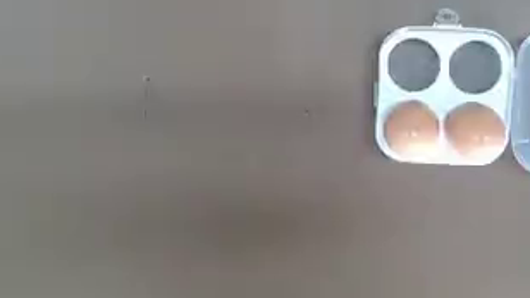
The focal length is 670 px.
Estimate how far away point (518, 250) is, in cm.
56.3
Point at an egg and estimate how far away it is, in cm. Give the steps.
Location: (475, 130)
Opposite edges: (458, 109), (495, 159)
Size in the image = √((495 − 458)² + (159 − 109)²) = 62 px
Actual size ≈ 4.7 cm
Depth = focal length × actual size ÷ size in the image = 670 × 4.7 ÷ 62 = 50.8 cm
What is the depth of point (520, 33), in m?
0.533
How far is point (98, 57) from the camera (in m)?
0.554
